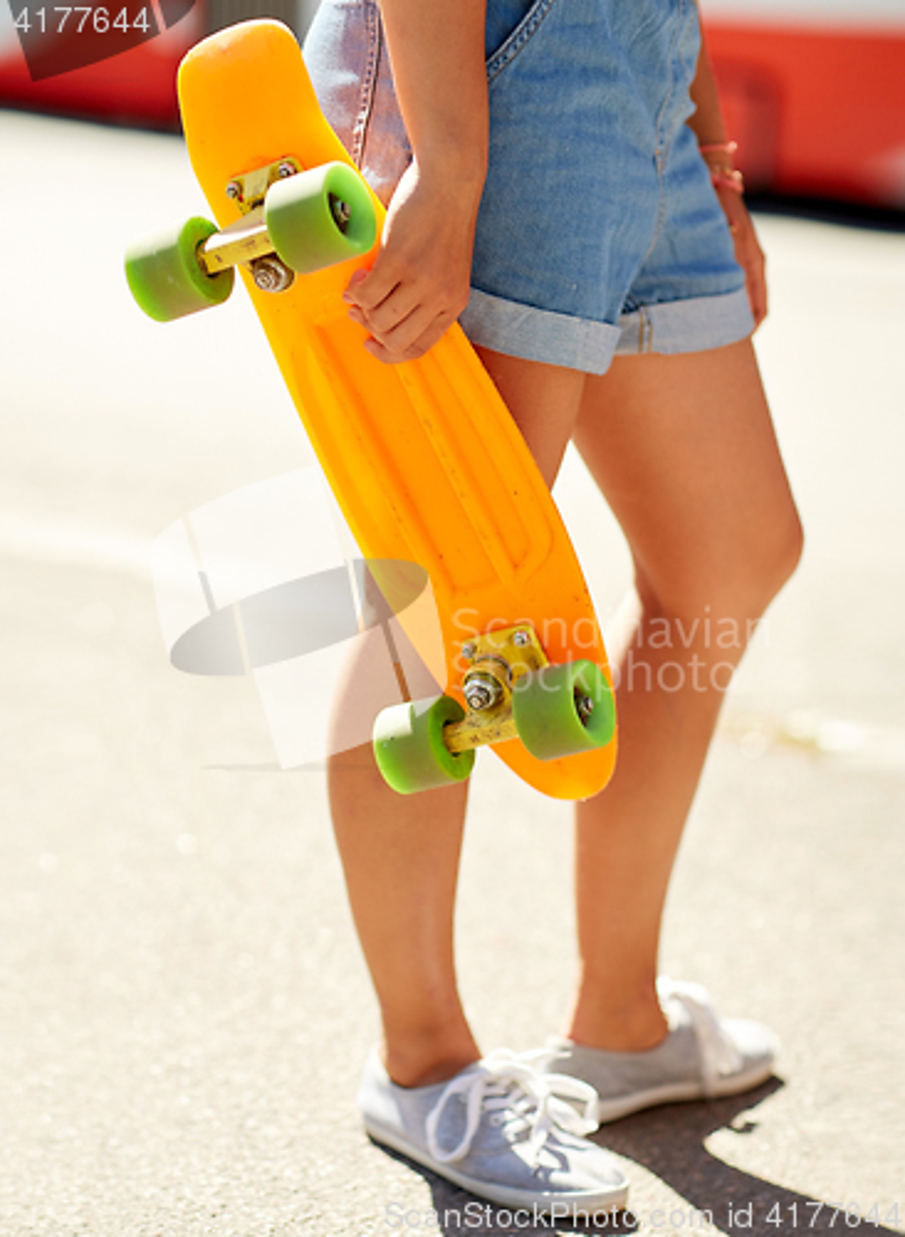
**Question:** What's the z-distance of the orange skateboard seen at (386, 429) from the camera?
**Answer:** Looks like 146.3 centimeters.

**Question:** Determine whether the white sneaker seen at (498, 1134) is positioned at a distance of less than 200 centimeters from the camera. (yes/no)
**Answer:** yes

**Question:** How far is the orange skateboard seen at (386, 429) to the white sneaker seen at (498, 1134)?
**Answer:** The distance is about 50.9 centimeters.

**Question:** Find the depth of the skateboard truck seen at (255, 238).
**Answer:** That's 135.7 centimeters.

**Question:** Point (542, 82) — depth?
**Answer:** Somewhere near 142.1 centimeters.

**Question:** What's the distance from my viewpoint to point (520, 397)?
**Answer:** Around 146.4 centimeters.

